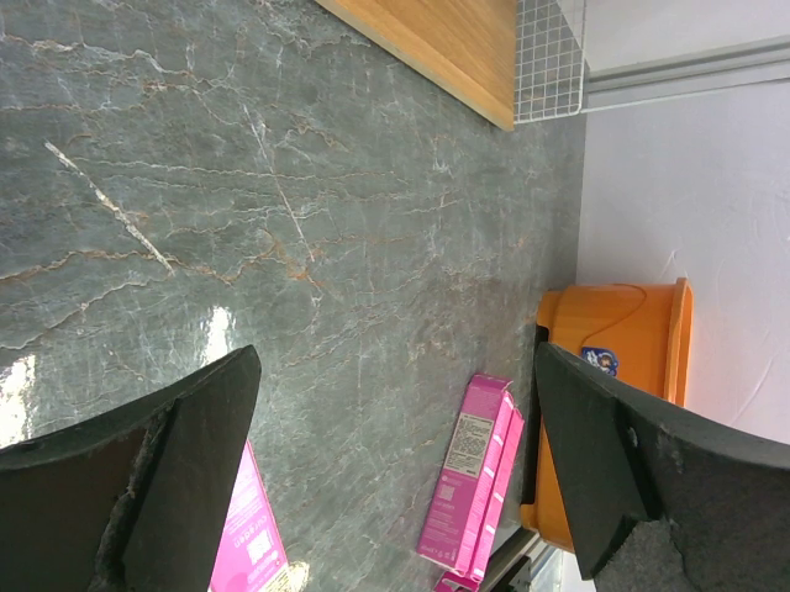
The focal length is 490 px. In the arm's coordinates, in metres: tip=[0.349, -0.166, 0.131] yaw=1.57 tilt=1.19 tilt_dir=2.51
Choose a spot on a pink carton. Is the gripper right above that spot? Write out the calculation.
Pink carton: at (451, 530)
Where the gripper would land: (175, 335)
Error right in the picture ≈ 0.234 m
Error up in the picture ≈ -0.186 m
Picture right, in the arm's axes = (cos(yaw), sin(yaw)) = (cos(1.57), sin(1.57)) = (0.001, 1.000)
Picture up, in the arm's axes = (-sin(yaw), cos(yaw)) = (-1.000, 0.001)
Move = error right * picture right + error up * picture up = 0.234 * (0.001, 1.000) + (-0.186) * (-1.000, 0.001) = (0.186, 0.234) m
New position = tip + move = (0.349, -0.166) + (0.186, 0.234) = (0.535, 0.068) m
Distance to move = sqrt(0.186^2 + 0.234^2) = 0.299 m
Lined up (within 0.02 m)? 0.299 >= 0.02, so no
